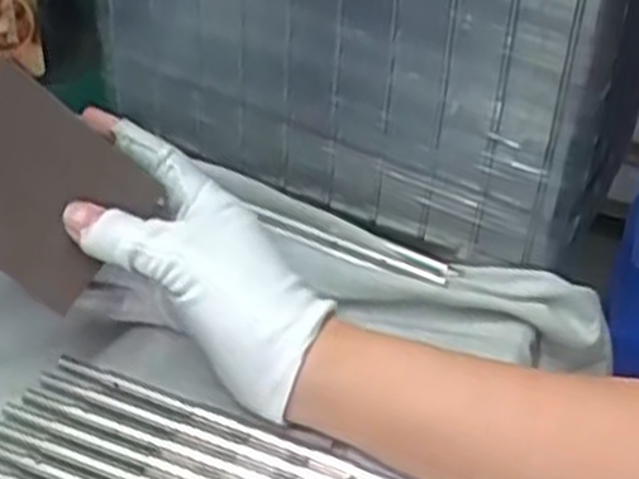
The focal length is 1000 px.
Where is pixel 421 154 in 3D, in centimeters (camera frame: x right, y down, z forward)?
(5.0, -4.1, 48.3)

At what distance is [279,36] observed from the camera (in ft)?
1.615

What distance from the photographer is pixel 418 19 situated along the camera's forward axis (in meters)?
0.450

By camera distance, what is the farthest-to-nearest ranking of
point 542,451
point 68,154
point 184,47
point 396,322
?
point 184,47
point 396,322
point 68,154
point 542,451

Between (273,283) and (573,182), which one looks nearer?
(273,283)

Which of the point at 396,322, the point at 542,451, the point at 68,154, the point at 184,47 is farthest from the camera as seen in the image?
the point at 184,47

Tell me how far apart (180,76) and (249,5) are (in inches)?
2.68

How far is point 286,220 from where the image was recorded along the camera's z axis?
1.730 feet

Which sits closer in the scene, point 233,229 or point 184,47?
point 233,229

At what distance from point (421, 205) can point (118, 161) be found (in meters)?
0.158

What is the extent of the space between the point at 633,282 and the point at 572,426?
2.864ft

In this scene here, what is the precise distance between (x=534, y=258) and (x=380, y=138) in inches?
3.82

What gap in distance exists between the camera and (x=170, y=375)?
0.440 meters

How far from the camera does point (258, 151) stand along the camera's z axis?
0.538 m

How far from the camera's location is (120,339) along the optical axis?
0.458 meters

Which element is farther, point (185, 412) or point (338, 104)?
point (338, 104)

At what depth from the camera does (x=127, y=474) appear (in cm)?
40.5

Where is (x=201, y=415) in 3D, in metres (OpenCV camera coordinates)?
(-0.050, 0.074, 0.427)

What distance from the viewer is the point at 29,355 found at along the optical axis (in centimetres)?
45.0

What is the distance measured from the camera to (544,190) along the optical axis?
18.17 inches

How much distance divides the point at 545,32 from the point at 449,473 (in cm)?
18.8

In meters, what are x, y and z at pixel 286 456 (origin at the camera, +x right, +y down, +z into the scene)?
(-0.013, 0.089, 0.414)

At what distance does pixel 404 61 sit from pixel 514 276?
4.73 inches
